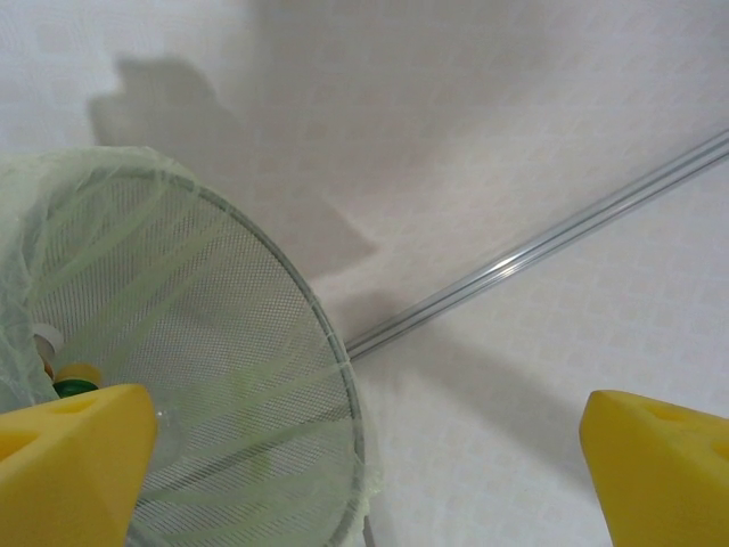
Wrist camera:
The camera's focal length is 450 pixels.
What's the range from the camera to the spot at pixel (707, 278)? No need to be exact.
About 70 centimeters.
What is the depth value of the spot at pixel (350, 190)? No need to be exact.
Estimated at 60 centimeters.
Which is nearer to us in this shot, the spot at pixel (467, 211) or the spot at pixel (59, 144)?
That would be the spot at pixel (59, 144).
